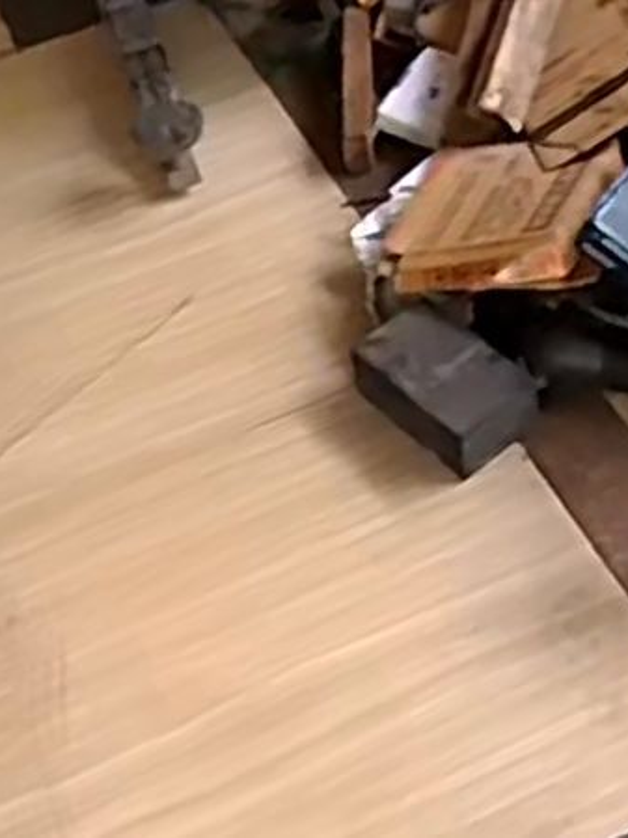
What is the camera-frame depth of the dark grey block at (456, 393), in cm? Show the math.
Edge pixels: (376, 327), (517, 440)
Real size across the view ~ 26.5 cm
Size in the image = sqrt((517 - 376)**2 + (440 - 327)**2) = 181 px
Focal length ~ 1290 px
Distance = focal length * real size / size in the image = 1290 * 26.5 / 181 = 188.9 cm
